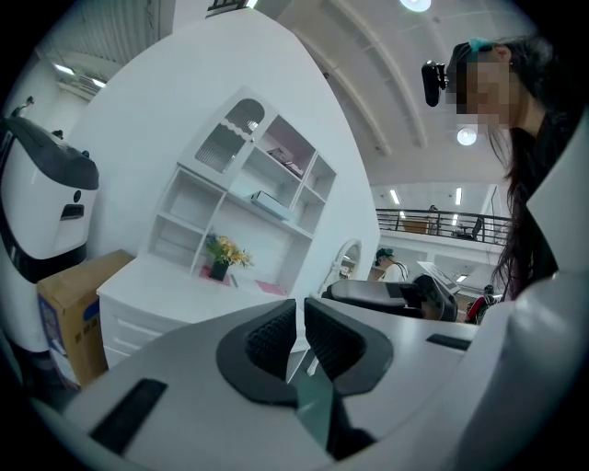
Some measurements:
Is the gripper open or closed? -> Slightly open
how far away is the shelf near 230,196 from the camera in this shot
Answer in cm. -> 79 centimeters
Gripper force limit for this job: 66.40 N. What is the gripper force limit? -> The gripper force limit is 66.40 N.
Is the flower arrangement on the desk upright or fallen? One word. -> Upright
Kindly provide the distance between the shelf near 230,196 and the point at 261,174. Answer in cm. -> 37 centimeters
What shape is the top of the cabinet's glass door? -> The top of the glass door is arched.
